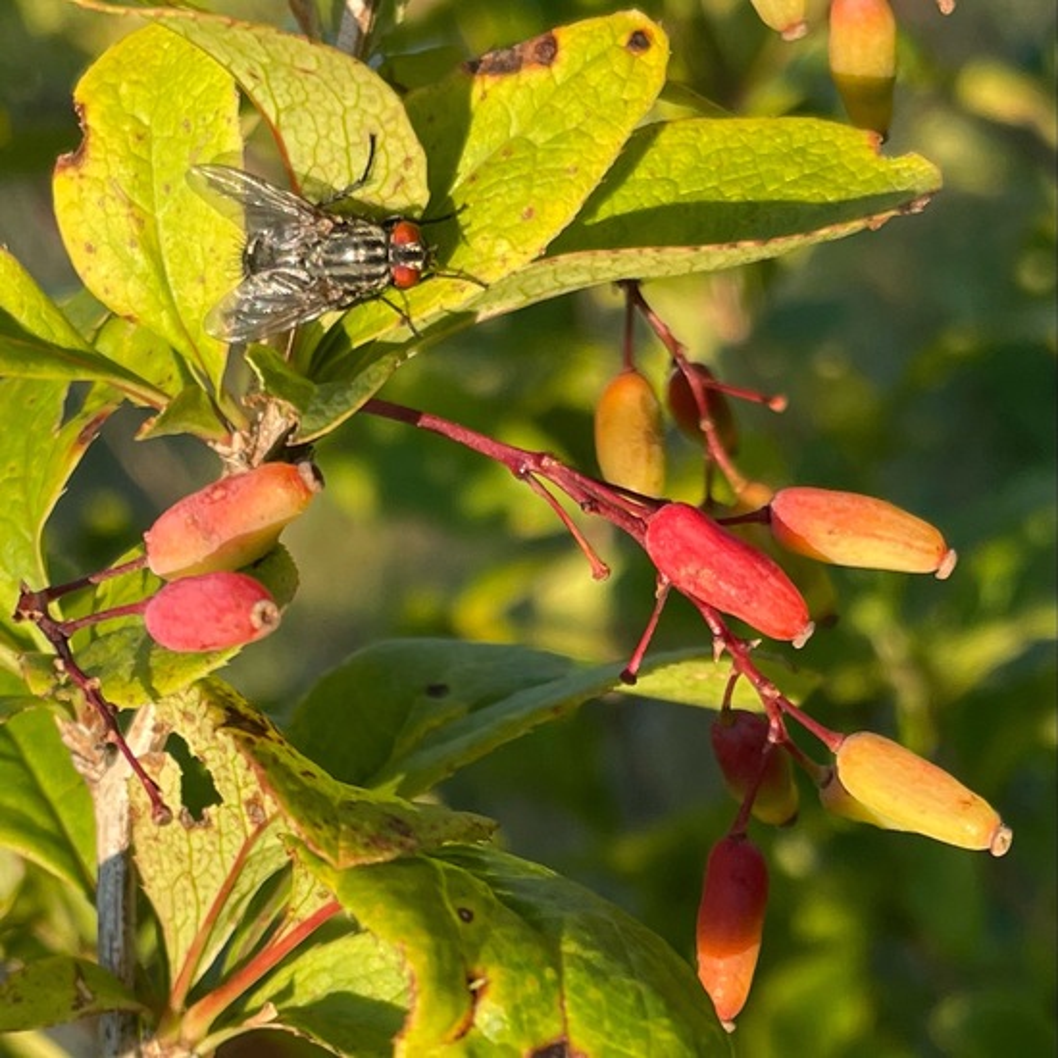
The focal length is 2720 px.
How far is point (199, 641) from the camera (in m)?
0.14
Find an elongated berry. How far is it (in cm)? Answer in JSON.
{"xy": [731, 924], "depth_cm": 15.1}
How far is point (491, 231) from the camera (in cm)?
14.3
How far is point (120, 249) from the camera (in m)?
0.15
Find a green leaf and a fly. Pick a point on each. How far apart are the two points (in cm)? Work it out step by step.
Green leaf: pixel (474, 705), depth ≈ 17.1 cm
Fly: pixel (306, 256), depth ≈ 14.9 cm
Difference in the image plane ≈ 2.7 cm
Depth difference = 17.1 − 14.9 = 2.2 cm
Total distance = √(difference in the image plane² + depth difference²) = √(2.7² + 2.2²) = 3.5 cm
